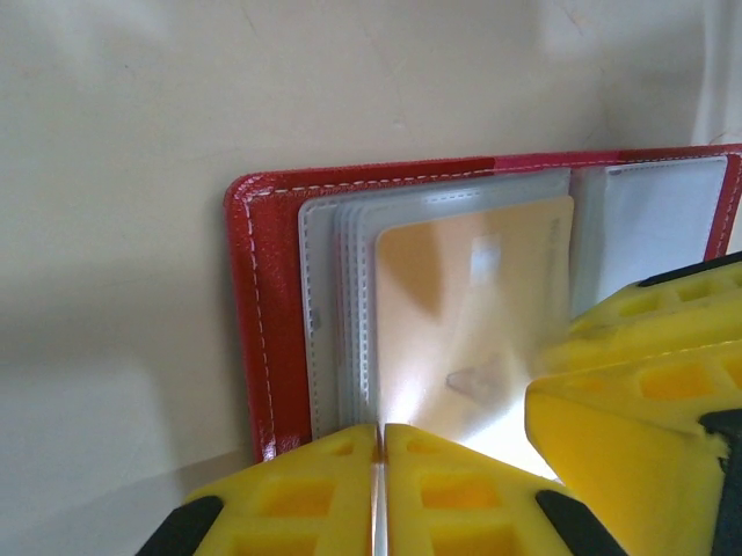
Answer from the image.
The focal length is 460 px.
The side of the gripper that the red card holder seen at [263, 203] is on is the left.
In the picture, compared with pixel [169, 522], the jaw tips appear higher.
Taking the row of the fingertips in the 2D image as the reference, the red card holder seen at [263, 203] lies above it.
